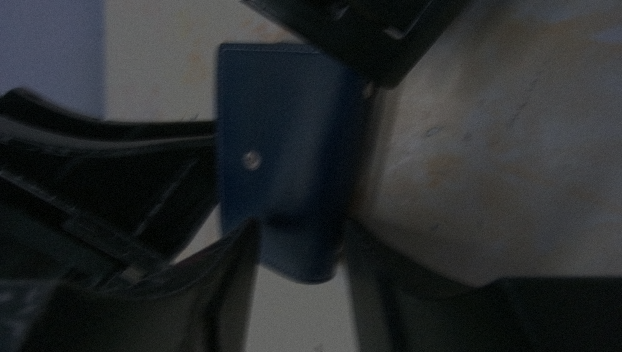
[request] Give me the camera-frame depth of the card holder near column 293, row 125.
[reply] 0.133 m
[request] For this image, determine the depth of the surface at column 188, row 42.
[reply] 0.270 m
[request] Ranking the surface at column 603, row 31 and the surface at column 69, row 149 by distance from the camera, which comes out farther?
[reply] the surface at column 69, row 149
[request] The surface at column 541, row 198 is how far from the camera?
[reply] 0.096 m
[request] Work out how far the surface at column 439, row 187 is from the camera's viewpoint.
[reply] 0.119 m
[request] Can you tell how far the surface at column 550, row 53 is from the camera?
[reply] 0.091 m
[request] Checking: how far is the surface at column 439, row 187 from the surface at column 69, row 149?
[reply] 0.147 m
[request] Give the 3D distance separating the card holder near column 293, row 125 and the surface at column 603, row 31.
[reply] 0.099 m
